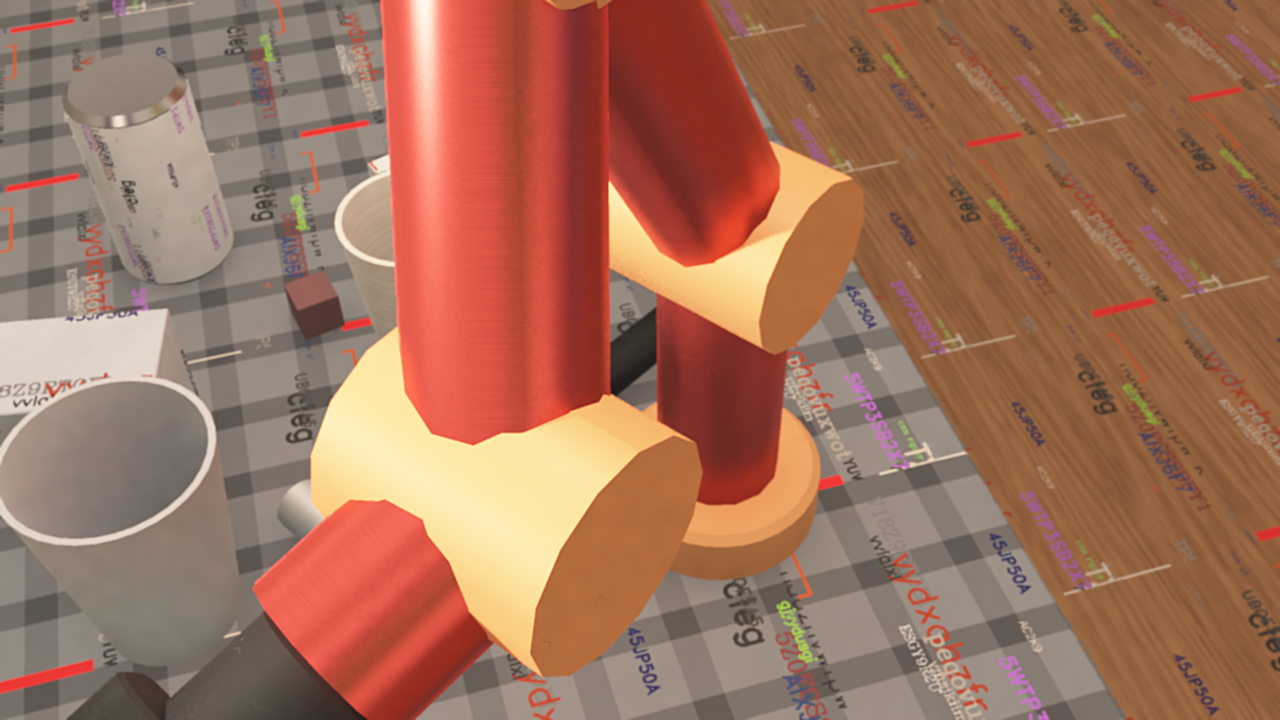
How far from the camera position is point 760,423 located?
2.054 ft

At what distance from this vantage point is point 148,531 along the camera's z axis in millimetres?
561

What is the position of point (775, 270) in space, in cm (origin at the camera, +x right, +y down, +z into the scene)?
(5.1, -3.4, 52.5)

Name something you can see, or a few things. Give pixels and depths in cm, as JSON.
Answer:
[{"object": "cube", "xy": [314, 305], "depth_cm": 77.6}, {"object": "can", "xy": [149, 167], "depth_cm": 75.6}]

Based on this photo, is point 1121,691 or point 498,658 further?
point 1121,691

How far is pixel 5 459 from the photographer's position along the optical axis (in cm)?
58.6

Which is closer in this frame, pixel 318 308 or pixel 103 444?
pixel 103 444

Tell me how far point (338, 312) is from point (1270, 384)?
4.009 feet

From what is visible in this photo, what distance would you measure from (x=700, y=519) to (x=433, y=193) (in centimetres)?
33.5

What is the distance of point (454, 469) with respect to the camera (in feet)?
1.207

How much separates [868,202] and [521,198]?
1539 mm

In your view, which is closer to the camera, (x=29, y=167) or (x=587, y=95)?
(x=587, y=95)

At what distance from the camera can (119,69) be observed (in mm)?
762

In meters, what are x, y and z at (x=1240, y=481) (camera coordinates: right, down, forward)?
(0.653, 0.132, 1.516)

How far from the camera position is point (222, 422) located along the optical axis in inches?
29.44

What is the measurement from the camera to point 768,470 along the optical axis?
66.1cm

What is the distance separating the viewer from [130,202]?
0.771 metres

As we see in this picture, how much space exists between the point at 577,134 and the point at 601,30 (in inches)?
1.11
